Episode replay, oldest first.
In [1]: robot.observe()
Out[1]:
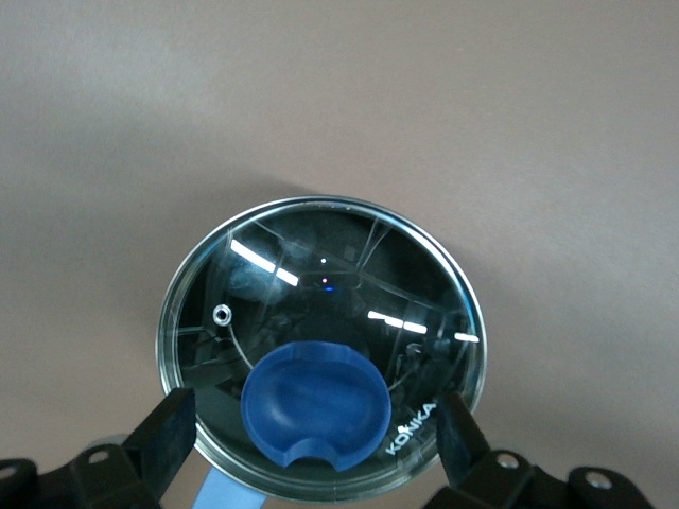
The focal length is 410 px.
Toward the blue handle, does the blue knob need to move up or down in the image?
down

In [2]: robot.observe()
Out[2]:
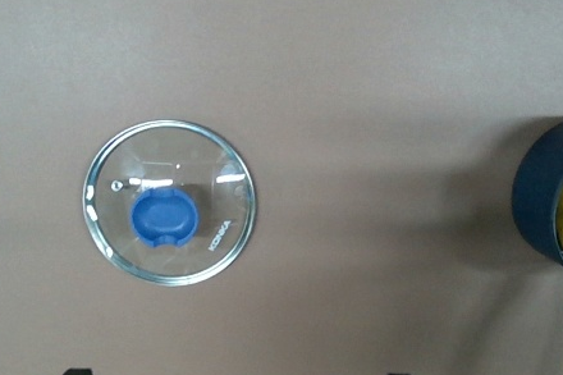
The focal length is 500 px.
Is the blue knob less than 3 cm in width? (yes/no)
no

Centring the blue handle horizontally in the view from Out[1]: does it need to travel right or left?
right

